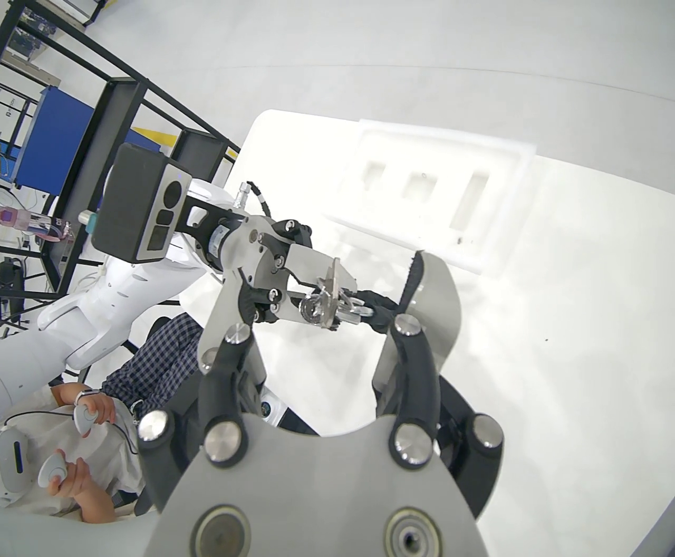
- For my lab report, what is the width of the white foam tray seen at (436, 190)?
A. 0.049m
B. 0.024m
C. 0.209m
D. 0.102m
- C.
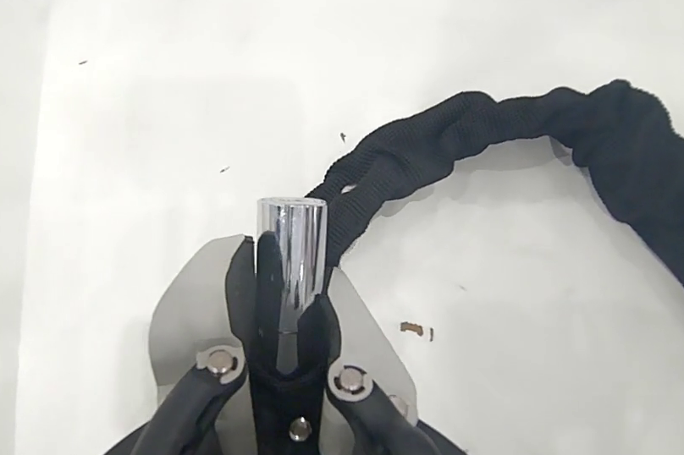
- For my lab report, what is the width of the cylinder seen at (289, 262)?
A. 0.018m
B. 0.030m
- A.
